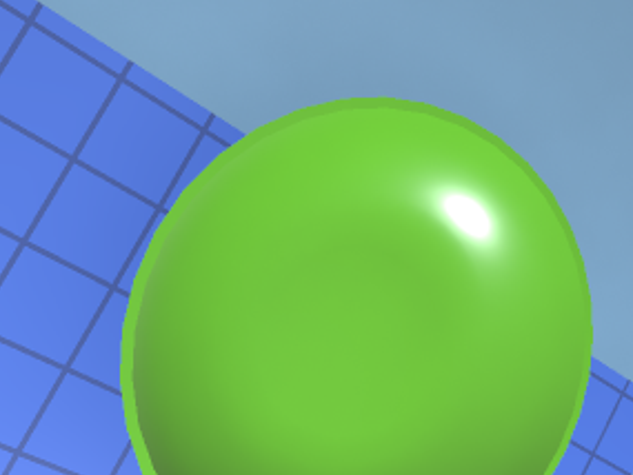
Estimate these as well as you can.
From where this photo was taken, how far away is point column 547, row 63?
30.8 centimeters
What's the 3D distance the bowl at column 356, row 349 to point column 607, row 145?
12.0 centimeters
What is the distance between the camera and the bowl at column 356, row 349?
28.3 centimeters
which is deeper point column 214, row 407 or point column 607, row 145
point column 607, row 145
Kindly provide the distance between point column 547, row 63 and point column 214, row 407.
16.0 centimeters
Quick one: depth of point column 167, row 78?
26.7 centimeters
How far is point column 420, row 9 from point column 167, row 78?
8.3 centimeters
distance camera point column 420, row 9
29.1 centimeters
